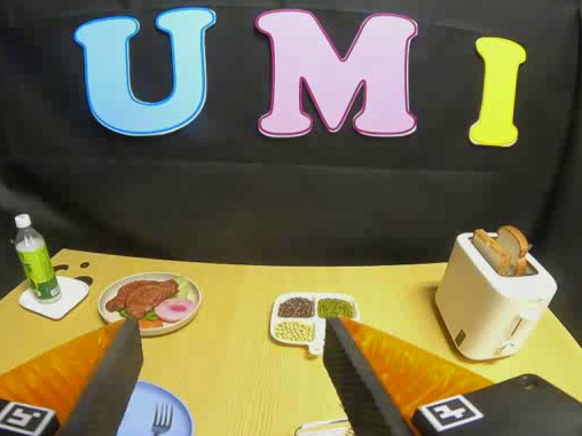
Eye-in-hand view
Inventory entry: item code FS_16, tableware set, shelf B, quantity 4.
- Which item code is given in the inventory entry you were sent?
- The item code is FS_16.
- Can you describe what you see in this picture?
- My gripper's orange-padded fingers reach over a light wooden table holding plates, food, a bottle and an appliance, with large colourful letters on a black backdrop behind it.
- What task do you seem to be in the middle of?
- I seem to be setting or handling items on a table laid out for a meal.
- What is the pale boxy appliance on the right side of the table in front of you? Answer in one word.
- Toaster
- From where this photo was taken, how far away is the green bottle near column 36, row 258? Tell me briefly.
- Looks like 599 millimeters.
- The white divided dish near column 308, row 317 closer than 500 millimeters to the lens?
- no
